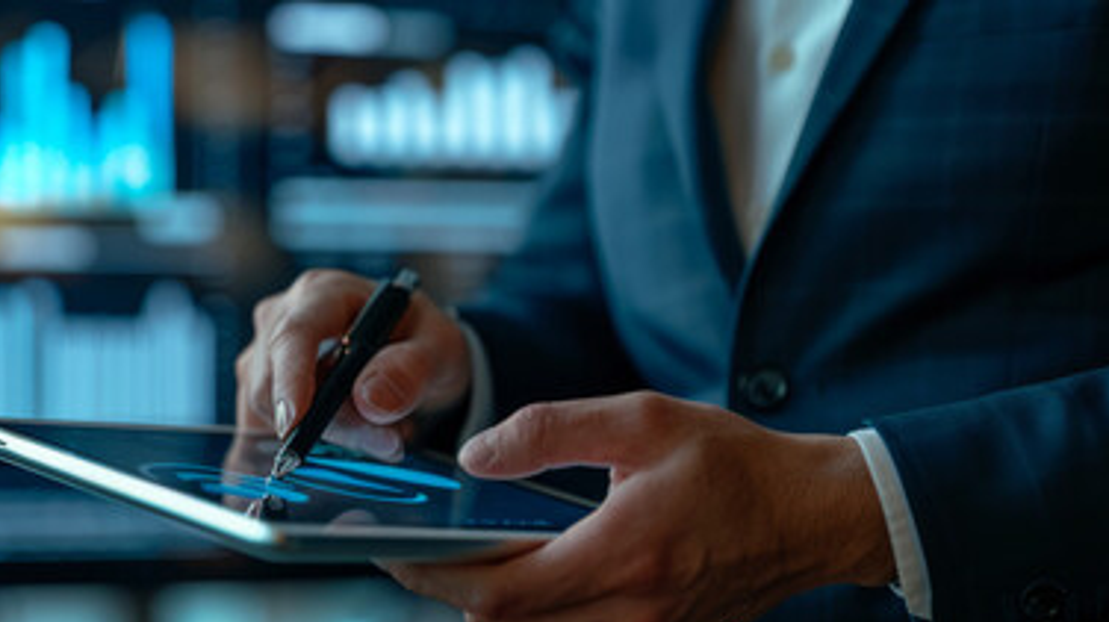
Identify whichever of the stylus pen and the digital tablet lies farther from the camera.
A: the digital tablet B: the stylus pen
B
How far is point (594,349) beyond point (895,178) as seen from the camera?
A: 0.543 meters B: 0.128 meters C: 1.117 meters D: 0.264 meters
D
How far does point (738,493) lie from the point of view of this shot?
A: 0.581 meters B: 0.292 meters C: 0.074 meters D: 0.147 meters
A
